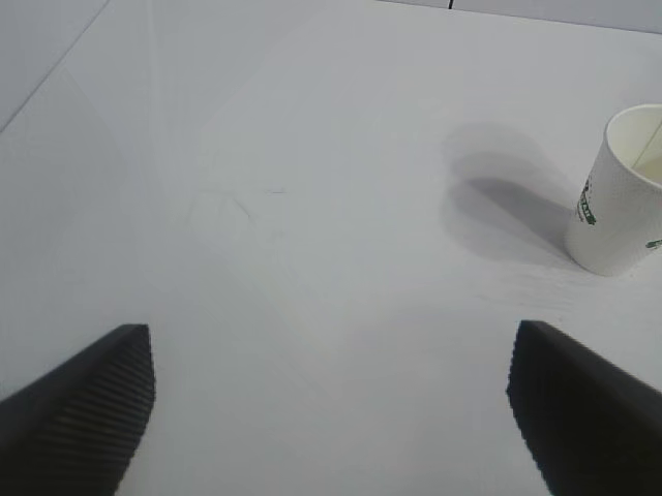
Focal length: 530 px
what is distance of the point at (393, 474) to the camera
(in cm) Approximately 34.1 centimetres.
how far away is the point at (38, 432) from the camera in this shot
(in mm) Roughly 79 millimetres.
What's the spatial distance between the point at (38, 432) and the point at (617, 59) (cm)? 68.5 centimetres or so.
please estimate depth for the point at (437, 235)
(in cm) Depth: 45.4 centimetres.
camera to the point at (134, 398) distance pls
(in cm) Its depth is about 11.3 centimetres.
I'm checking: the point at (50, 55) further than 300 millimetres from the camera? yep
